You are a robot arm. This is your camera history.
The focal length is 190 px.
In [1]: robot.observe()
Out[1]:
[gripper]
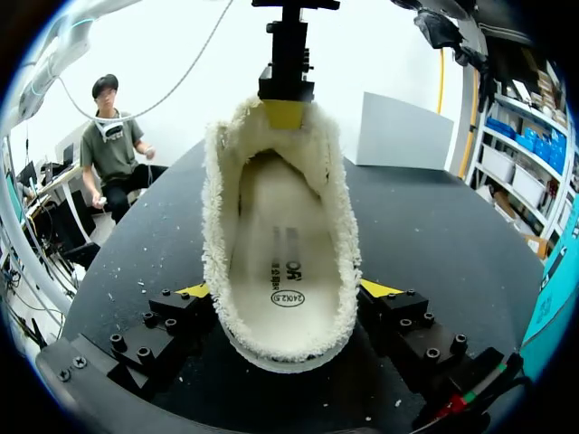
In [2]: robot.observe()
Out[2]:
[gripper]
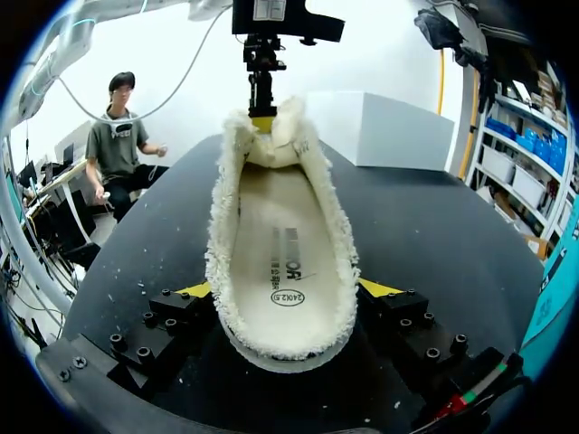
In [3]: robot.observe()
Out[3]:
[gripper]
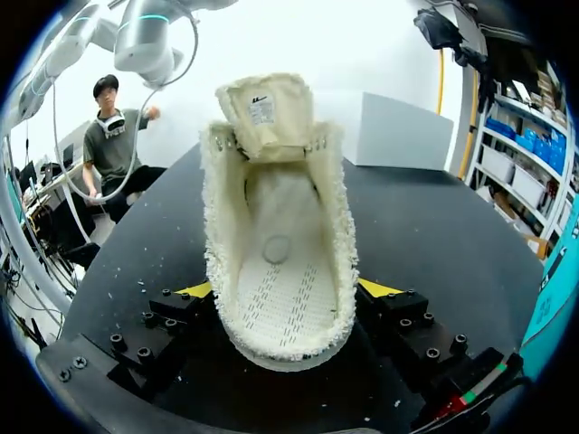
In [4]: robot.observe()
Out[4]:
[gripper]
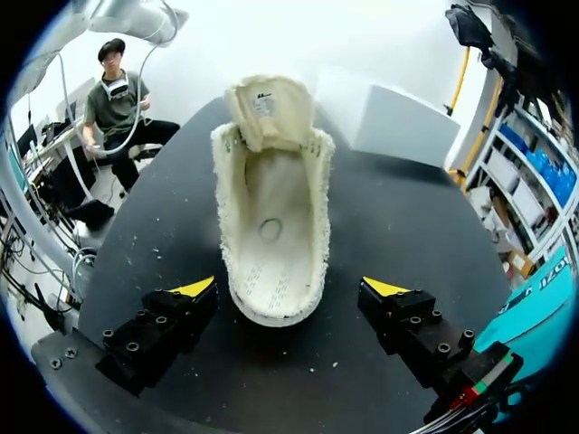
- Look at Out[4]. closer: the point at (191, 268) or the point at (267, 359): point at (267, 359)
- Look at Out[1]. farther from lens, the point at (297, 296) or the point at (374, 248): point at (374, 248)
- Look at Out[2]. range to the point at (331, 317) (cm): 7.5
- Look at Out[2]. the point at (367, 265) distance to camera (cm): 14.5
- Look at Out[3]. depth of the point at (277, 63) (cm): 110.2
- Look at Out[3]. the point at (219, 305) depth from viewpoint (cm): 7.1
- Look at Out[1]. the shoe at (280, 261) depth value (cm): 11.3
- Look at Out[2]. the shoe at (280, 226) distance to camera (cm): 14.5
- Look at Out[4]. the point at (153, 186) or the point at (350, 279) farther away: point at (153, 186)
